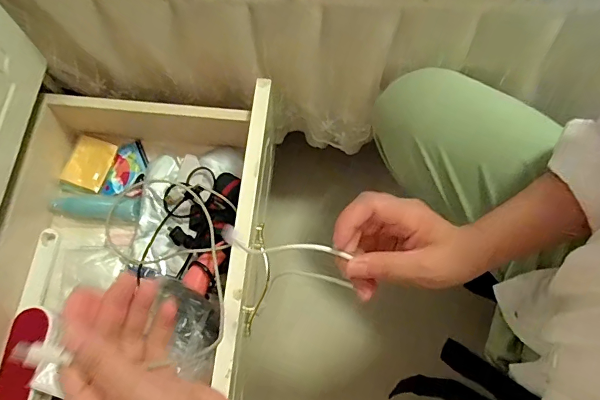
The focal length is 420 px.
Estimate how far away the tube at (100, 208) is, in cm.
58.0
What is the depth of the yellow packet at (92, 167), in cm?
60.8
